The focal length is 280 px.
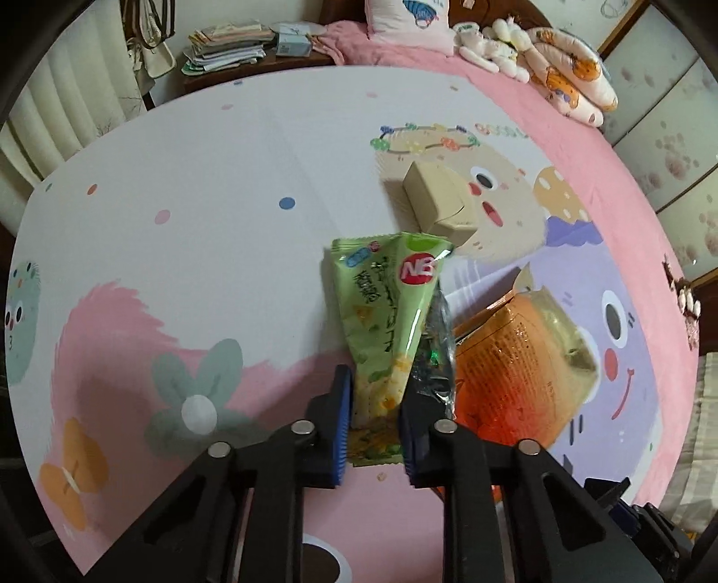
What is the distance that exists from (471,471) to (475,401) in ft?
0.315

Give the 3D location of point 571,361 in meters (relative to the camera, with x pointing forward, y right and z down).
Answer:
(0.147, 0.142, 0.039)

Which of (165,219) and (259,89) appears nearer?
(165,219)

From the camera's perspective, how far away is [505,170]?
0.882 feet

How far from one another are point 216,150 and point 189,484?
25.2cm

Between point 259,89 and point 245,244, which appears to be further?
point 259,89

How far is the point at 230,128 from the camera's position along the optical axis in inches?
8.18

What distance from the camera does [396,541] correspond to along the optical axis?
12.9cm

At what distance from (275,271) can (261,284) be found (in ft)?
0.043

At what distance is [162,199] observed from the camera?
0.171 metres

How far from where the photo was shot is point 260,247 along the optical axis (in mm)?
175

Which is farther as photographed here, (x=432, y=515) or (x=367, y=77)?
(x=367, y=77)

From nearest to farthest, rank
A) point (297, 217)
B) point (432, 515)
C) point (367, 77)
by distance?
1. point (432, 515)
2. point (297, 217)
3. point (367, 77)

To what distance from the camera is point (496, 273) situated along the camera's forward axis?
21.1 cm

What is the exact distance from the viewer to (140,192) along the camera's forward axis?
0.168m

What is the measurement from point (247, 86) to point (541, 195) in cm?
38.8

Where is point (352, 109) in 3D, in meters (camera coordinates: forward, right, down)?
(0.248, -0.013, -0.215)

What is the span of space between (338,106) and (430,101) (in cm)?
13.8

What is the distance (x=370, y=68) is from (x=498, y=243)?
328mm

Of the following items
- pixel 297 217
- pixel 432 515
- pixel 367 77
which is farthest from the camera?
pixel 367 77

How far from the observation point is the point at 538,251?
0.233 metres

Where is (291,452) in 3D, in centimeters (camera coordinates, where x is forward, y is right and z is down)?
(6.7, -2.0, 4.1)

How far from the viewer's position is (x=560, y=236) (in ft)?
0.833
